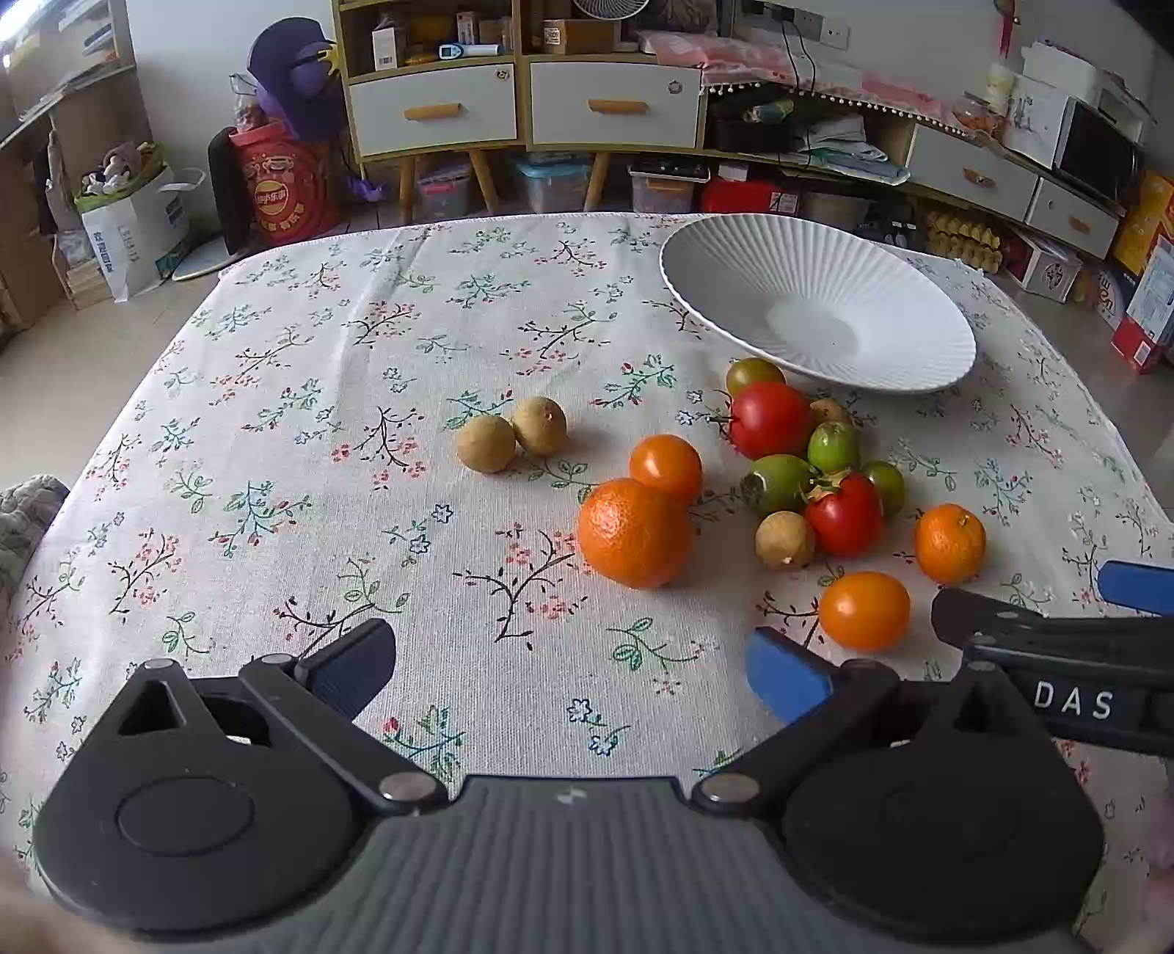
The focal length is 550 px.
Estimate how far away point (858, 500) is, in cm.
20.5
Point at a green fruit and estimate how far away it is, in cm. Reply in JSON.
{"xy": [776, 485], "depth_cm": 22.3}
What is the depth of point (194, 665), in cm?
18.6
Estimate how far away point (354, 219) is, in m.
1.179
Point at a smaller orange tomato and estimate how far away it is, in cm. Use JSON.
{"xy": [662, 461], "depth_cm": 22.0}
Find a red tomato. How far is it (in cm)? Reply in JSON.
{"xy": [768, 412], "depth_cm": 23.9}
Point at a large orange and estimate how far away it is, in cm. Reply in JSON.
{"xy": [633, 531], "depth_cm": 18.8}
